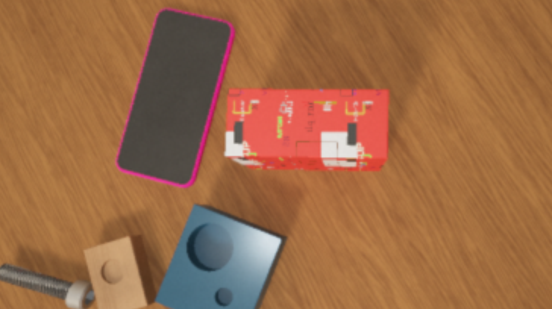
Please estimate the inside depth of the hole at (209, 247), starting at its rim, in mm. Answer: 19
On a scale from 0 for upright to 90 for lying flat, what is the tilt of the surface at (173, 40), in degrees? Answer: 90
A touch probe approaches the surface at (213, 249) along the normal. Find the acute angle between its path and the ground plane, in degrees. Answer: 90
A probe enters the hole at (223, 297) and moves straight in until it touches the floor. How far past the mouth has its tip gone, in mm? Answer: 9
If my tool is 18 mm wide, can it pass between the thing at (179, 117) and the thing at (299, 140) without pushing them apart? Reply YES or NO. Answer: YES
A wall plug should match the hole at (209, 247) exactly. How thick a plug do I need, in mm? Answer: 38
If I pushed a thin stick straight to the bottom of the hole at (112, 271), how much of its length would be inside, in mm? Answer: 5
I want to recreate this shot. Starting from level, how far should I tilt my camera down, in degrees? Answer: 78
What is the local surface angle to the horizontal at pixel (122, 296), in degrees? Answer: 0
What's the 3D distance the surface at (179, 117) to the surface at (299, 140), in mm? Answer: 143
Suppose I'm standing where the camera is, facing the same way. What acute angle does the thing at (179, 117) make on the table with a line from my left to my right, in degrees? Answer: 75
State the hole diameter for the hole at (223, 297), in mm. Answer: 15
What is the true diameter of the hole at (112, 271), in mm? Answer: 21
